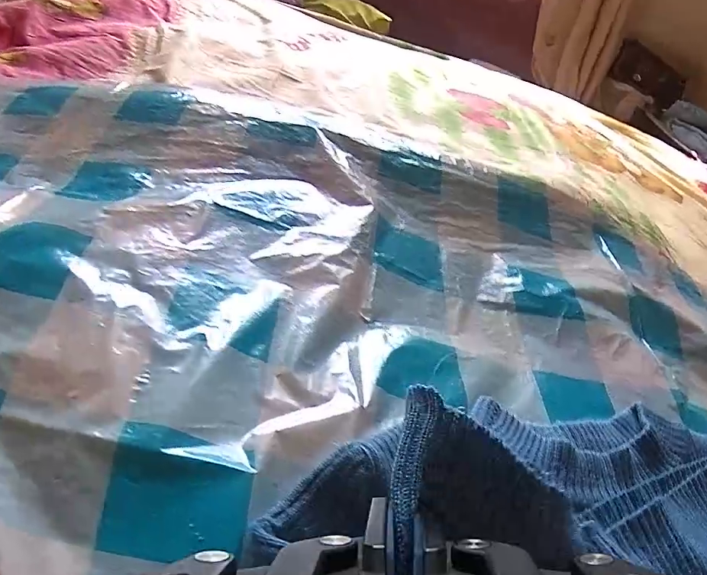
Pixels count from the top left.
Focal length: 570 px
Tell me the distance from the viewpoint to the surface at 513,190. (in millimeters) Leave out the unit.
512

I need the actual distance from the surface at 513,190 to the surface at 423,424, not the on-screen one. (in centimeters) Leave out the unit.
39.2

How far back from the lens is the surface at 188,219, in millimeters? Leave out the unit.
339

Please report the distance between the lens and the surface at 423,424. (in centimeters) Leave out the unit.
16.5

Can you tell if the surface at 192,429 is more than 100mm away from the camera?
yes

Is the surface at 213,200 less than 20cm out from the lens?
no

